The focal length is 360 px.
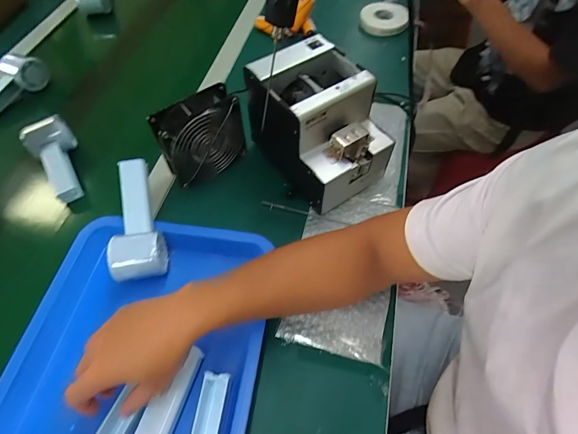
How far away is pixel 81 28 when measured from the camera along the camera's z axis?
2.959ft

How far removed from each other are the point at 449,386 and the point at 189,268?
0.36m

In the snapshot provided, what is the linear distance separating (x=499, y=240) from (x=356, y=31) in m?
0.63

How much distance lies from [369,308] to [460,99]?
694 mm

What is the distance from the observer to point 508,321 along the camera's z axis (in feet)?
0.91

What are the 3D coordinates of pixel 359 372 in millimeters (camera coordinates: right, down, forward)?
(79, 175, 404)

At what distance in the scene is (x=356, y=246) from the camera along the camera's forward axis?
1.222 ft

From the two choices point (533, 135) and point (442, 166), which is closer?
point (533, 135)

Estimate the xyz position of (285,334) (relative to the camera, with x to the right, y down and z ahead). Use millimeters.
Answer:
(-4, 139, 426)

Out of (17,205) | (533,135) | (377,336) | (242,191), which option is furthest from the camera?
(533,135)

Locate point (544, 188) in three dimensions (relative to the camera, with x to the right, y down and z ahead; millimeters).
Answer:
(178, -20, 249)

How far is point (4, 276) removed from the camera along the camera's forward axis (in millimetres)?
728

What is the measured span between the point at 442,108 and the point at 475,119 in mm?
84

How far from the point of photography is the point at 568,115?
0.82 metres

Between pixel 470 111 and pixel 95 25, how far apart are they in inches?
37.84

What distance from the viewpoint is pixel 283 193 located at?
0.54 metres

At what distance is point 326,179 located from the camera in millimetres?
453

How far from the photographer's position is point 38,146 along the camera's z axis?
557 millimetres

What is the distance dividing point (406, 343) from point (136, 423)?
15.73 inches

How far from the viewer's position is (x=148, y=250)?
1.428ft

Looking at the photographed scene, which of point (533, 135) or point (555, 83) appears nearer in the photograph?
point (555, 83)

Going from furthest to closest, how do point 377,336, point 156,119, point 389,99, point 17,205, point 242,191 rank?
point 17,205
point 389,99
point 242,191
point 156,119
point 377,336
